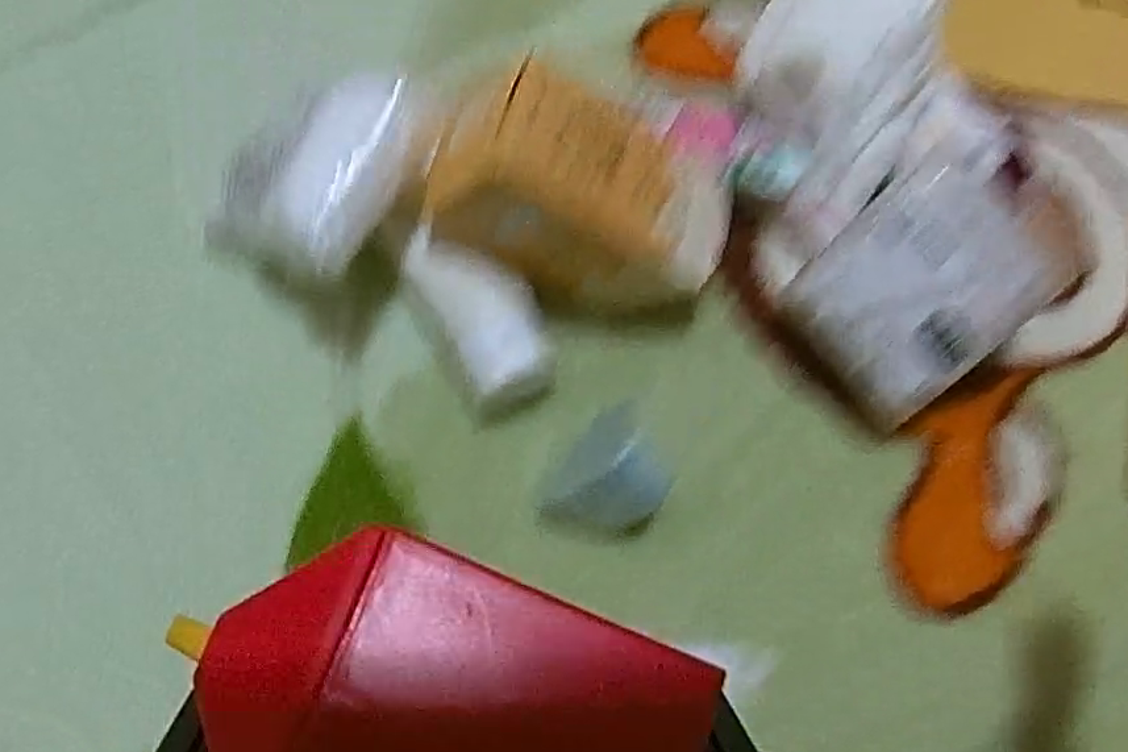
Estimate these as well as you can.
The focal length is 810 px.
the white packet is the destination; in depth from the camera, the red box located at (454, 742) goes farther
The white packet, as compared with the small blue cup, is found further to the right in the image.
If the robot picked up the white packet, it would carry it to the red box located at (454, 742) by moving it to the left in the frame.
